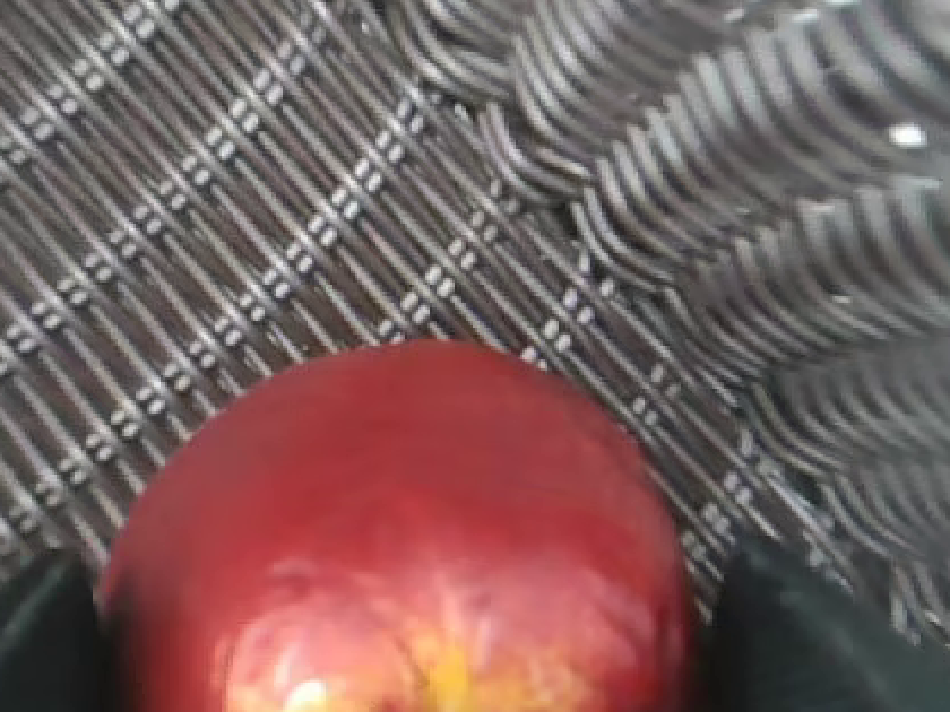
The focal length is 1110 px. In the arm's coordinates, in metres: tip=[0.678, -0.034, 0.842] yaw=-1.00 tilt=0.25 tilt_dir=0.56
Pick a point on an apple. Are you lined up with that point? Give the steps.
Apple: at (406, 683)
Spot straight below the gripper: (412, 639)
Gap right in the picture ≈ -0.001 m
Gap up in the picture ≈ 0.006 m (as if seen from straight overhead; perspective puts the point's pixel below the landing spot)
Picture right, in the arm's axes = (cos(yaw), sin(yaw)) = (cos(-1.00), sin(-1.00)) = (0.540, -0.841)
Picture up, in the arm's axes = (-sin(yaw), cos(yaw)) = (0.841, 0.540)
Move = gap right × picture right + gap up × picture up = -0.001 × (0.540, -0.841) + 0.006 × (0.841, 0.540) = (0.005, 0.004) m
New position = tip + move = (0.678, -0.034) + (0.005, 0.004) = (0.683, -0.030) m
Length of the move = √(0.005² + 0.004²) = 0.006 m
Lined up (within 0.02 m)? 0.006 < 0.02, so yes
